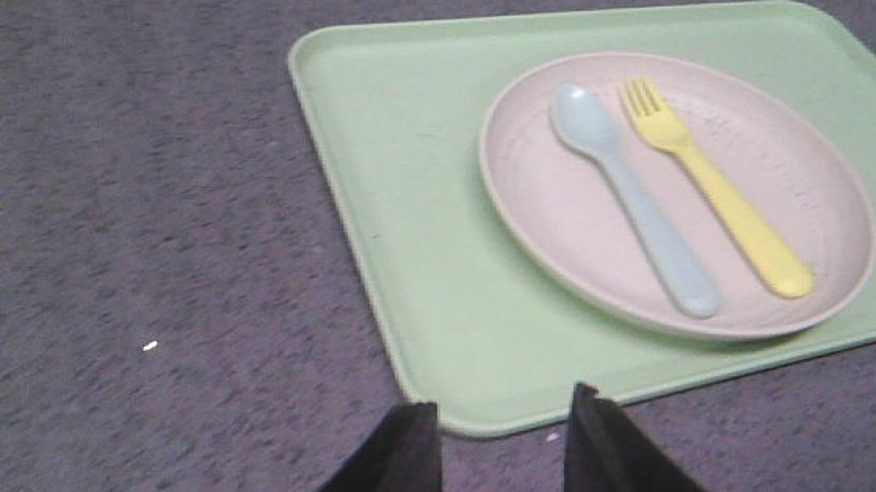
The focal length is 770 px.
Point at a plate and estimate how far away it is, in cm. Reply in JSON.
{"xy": [552, 196], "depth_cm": 38.7}
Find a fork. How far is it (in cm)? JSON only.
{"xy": [789, 276], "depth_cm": 36.6}
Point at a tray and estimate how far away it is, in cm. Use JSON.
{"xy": [489, 339], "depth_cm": 33.1}
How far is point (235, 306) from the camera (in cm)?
32.2
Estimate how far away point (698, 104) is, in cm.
44.1
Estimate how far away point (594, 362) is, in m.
0.332
